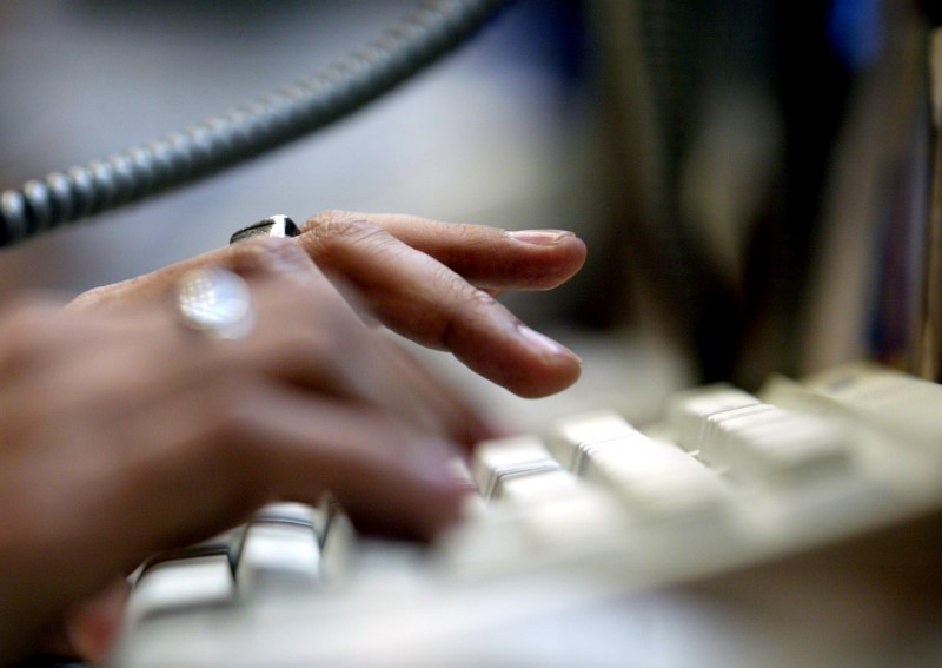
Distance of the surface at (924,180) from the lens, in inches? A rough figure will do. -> around 13 in
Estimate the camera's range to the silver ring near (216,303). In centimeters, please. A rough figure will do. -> around 25 cm
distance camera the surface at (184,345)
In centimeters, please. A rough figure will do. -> around 24 cm
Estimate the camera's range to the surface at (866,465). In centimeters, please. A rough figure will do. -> around 22 cm
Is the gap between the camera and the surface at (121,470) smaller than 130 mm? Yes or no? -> no
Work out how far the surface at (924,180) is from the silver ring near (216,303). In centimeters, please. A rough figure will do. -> around 18 cm
